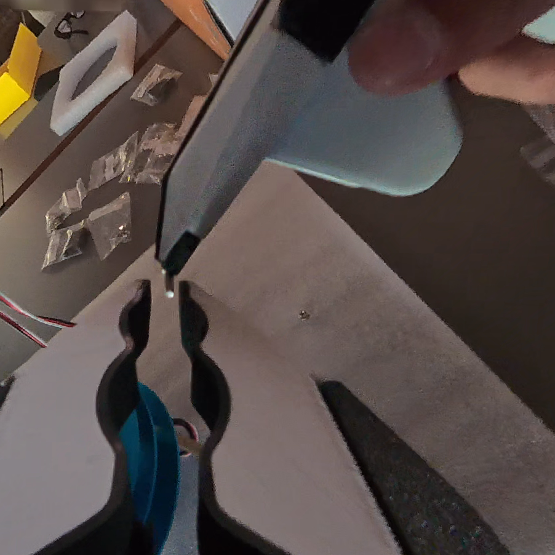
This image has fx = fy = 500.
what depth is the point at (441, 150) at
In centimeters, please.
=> 13.6
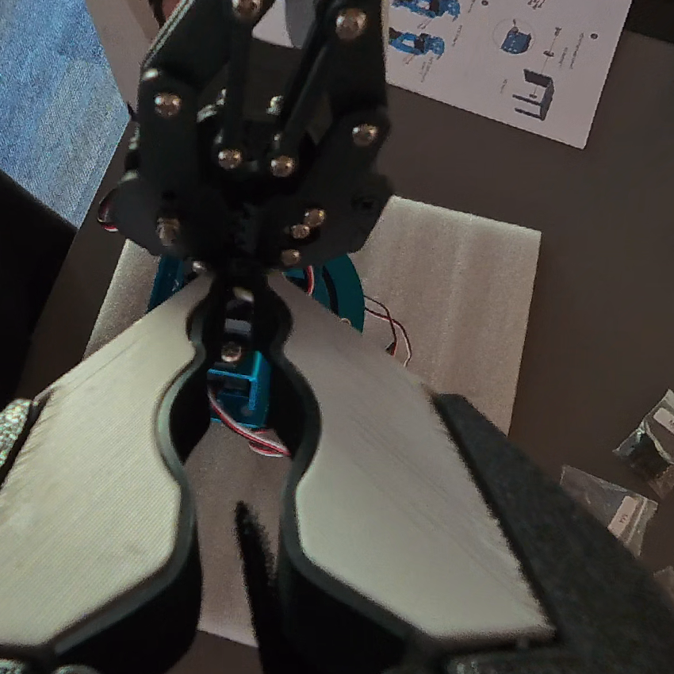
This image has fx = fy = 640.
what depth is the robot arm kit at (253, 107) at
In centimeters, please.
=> 11.6
